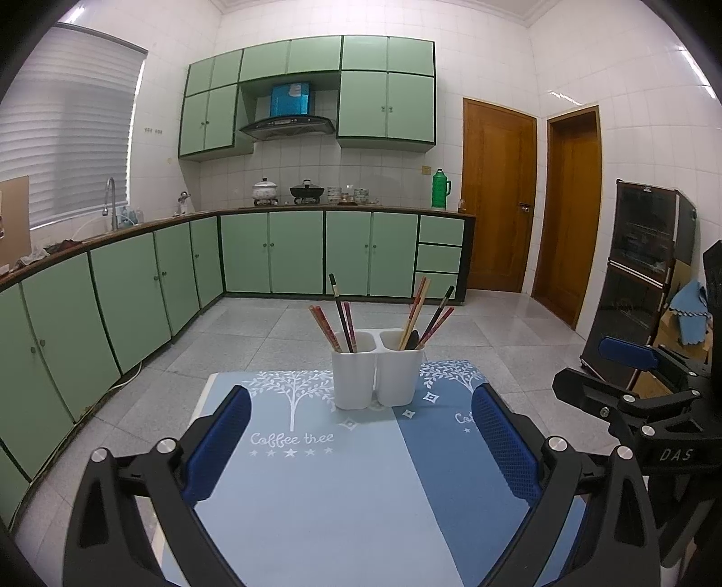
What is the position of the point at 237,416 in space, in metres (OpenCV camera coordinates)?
(-0.050, 0.045, 0.099)

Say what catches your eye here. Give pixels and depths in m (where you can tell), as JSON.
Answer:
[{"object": "white two-compartment holder", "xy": [377, 374], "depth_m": 0.440}, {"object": "red stick", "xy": [437, 324]}, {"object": "blue tablecloth", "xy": [344, 506], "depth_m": 0.284}]

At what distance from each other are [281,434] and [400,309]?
1862mm

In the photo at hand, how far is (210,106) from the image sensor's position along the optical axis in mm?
1732

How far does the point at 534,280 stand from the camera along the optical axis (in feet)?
8.47

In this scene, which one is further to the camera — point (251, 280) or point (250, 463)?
point (251, 280)

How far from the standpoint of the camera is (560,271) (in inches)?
89.14

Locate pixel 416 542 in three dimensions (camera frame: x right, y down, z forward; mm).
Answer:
(66, 276, 233)

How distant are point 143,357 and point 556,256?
11.875ft

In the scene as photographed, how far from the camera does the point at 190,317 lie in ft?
5.72

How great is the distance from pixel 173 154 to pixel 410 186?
7.589 ft

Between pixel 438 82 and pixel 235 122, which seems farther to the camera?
pixel 438 82

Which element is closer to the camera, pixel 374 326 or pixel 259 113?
pixel 374 326

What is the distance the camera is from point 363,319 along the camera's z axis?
1.99m

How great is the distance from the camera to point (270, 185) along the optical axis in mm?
2172

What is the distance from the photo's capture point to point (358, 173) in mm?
2404

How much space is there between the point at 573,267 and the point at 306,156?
2.77m

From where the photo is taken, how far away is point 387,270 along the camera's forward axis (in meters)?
2.20
